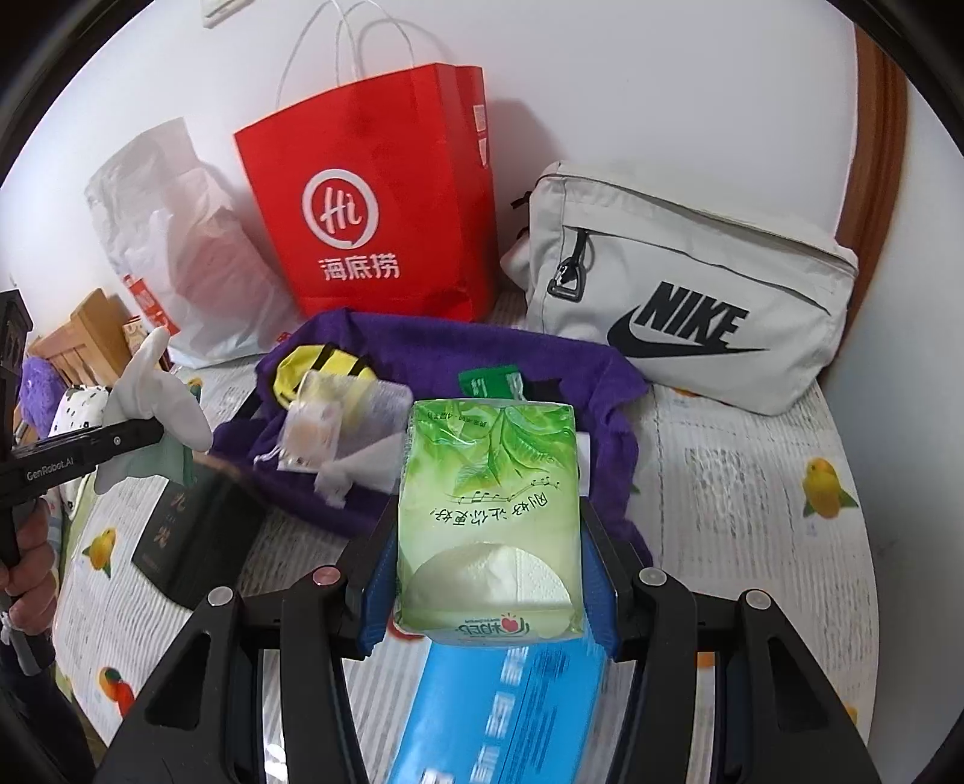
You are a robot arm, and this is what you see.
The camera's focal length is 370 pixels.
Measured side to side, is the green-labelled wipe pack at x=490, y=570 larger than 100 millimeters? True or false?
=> false
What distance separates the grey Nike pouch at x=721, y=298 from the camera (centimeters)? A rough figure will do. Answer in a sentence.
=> The camera sees the grey Nike pouch at x=721, y=298 at a depth of 25 centimeters.
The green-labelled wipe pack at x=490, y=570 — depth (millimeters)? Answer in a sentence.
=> The distance between the lens and the green-labelled wipe pack at x=490, y=570 is 93 millimeters.
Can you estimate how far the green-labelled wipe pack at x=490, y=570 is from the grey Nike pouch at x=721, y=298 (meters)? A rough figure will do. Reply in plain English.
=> Straight-line distance, the grey Nike pouch at x=721, y=298 to the green-labelled wipe pack at x=490, y=570: 0.28 meters.
